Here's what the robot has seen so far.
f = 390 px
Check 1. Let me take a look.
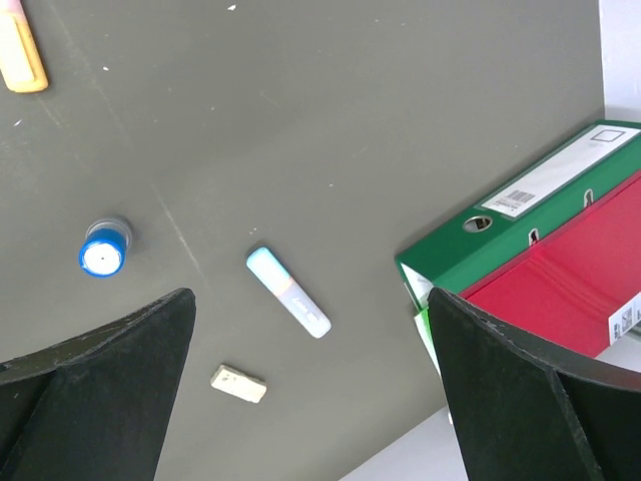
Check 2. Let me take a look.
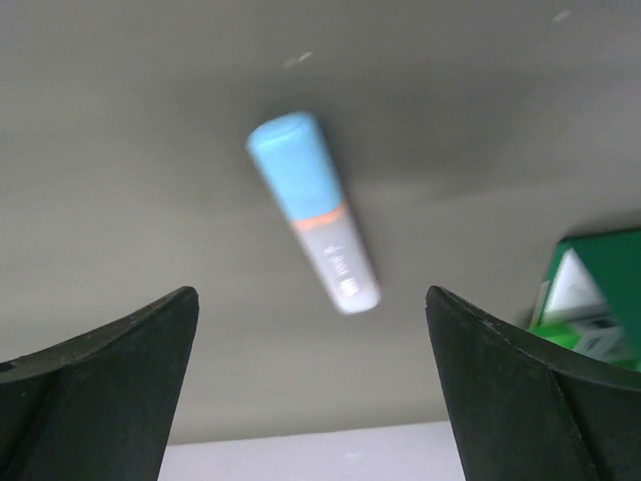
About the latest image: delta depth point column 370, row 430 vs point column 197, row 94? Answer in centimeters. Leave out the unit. 24.3
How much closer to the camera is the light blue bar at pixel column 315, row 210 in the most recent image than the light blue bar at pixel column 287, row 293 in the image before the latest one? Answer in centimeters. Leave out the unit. 21.9
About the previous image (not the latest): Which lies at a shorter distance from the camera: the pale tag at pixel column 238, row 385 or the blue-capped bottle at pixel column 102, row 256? blue-capped bottle
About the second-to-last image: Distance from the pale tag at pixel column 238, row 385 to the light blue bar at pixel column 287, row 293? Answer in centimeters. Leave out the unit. 10.7
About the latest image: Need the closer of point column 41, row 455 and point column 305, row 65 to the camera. point column 41, row 455
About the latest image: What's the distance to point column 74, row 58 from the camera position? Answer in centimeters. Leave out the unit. 12.6
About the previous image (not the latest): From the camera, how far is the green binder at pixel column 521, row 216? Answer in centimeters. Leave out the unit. 39.2
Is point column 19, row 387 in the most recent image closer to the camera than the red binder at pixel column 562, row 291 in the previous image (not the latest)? yes
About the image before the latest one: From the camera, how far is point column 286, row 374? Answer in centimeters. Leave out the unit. 41.8
